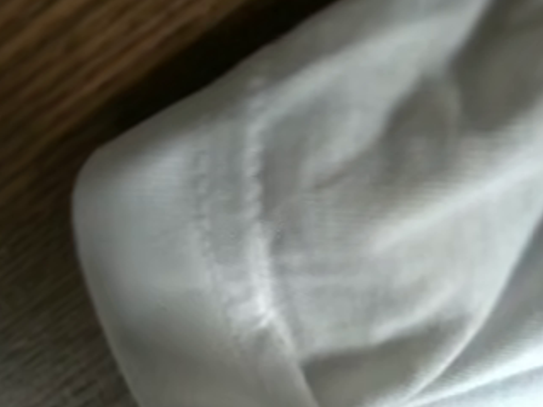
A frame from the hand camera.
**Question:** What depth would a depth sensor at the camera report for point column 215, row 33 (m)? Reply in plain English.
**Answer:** The picture puts point column 215, row 33 at a depth of 0.071 m.

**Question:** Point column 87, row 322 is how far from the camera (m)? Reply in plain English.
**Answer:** Point column 87, row 322 is at a depth of 0.084 m.

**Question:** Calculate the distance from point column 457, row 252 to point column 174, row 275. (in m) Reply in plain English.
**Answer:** The actual distance between point column 457, row 252 and point column 174, row 275 is close to 0.043 m.

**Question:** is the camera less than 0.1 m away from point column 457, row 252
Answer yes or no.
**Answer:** Yes.

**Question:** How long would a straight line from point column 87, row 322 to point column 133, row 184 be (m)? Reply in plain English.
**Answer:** distance from point column 87, row 322 to point column 133, row 184 is roughly 0.024 m

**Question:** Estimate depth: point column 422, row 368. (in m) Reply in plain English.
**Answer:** Point column 422, row 368 lies at roughly 0.087 m from the camera.

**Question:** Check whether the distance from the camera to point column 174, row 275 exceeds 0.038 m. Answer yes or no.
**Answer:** Yes.

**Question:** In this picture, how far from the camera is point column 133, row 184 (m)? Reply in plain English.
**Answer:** From where the picture was taken, point column 133, row 184 is about 0.075 m away.

